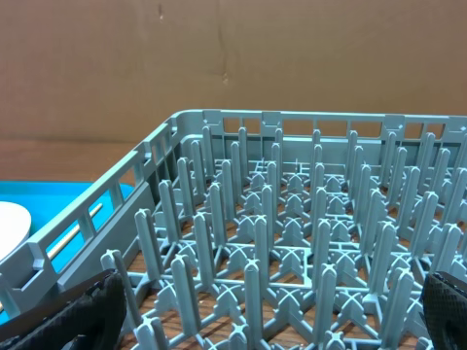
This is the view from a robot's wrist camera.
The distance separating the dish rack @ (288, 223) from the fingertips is 0.27 m.
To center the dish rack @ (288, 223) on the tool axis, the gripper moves 0.02 m right and 0.13 m down.
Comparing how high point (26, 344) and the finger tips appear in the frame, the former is lower.
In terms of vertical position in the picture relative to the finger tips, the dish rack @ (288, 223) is further up.
